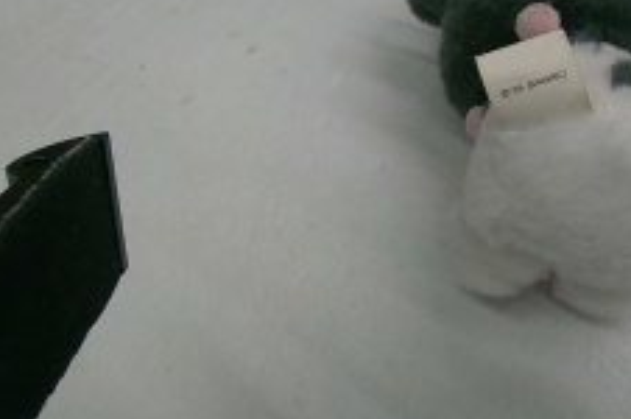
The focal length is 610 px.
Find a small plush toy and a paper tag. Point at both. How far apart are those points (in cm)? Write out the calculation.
Small plush toy: pixel (576, 213), depth ~ 11.3 cm
Paper tag: pixel (529, 74), depth ~ 11.6 cm
Offset in the image plane ~ 2.7 cm
Depth offset = 11.6 - 11.3 = 0.3 cm
Distance = sqrt(offset in the image plane**2 + depth offset**2) = sqrt(2.7**2 + 0.3**2) = 2.7 cm
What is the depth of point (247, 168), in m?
0.191
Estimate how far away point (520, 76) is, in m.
0.116
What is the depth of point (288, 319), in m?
0.154
